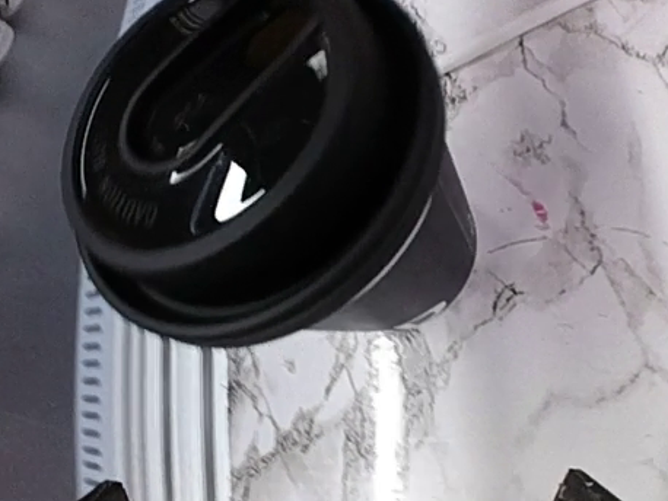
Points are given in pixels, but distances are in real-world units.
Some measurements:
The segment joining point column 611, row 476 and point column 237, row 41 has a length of 0.18 meters.
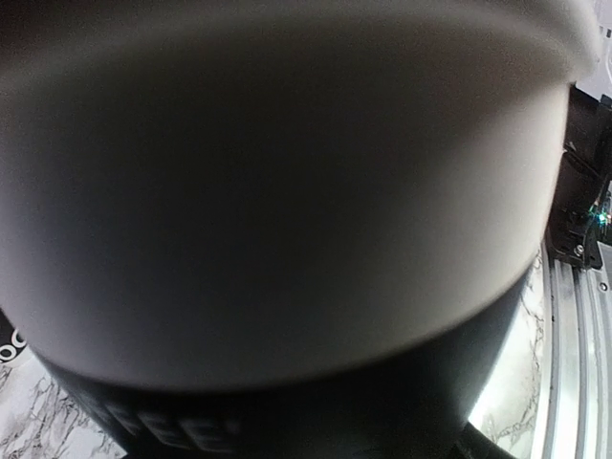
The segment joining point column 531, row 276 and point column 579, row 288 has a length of 0.06 meters.
